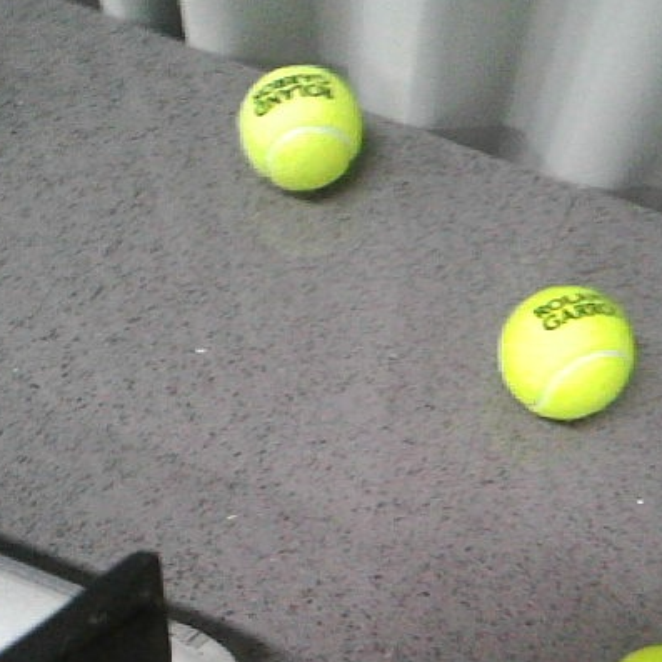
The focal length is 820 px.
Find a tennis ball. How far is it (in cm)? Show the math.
Pixel: (299, 117)
Edges: (300, 65), (300, 190)
Size in pixels = 190 - 65 = 125 px
Actual size ≈ 6.8 cm
Distance from the camera = focal length · actual size / size in pixels = 820 · 6.8 / 125 = 44.6 cm
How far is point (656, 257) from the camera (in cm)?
50.2
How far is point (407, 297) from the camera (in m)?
0.471
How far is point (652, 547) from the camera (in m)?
0.412
